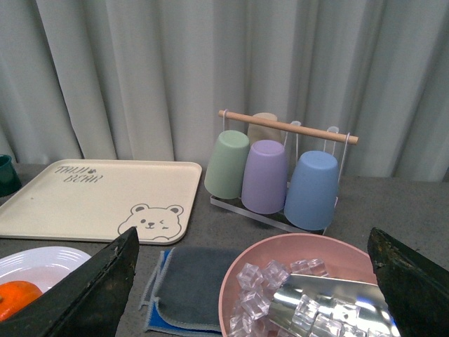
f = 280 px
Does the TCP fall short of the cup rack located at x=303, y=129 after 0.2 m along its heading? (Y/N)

Y.

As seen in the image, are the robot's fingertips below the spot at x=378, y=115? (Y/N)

Y.

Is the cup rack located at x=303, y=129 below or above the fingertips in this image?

Above.

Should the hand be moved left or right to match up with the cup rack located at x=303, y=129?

Right.

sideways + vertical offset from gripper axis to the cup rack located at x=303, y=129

Right by 0.124 m and down by 0.106 m.

